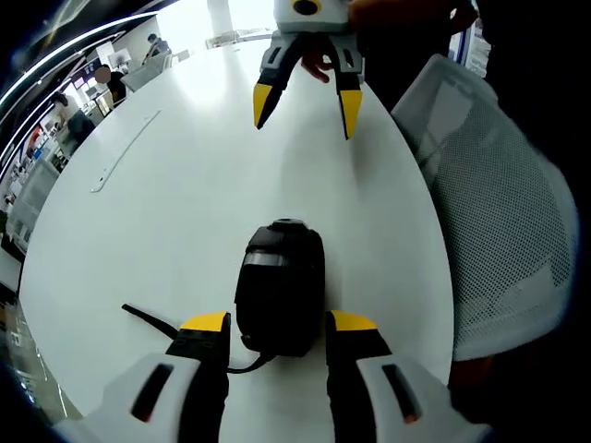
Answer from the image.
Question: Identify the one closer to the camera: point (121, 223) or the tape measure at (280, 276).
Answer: tape measure at (280, 276)

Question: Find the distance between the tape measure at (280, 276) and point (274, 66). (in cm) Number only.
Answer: 20.6

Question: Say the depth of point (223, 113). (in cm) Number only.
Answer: 33.5

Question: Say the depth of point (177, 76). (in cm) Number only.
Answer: 65.1

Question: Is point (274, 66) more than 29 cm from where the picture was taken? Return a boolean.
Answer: false

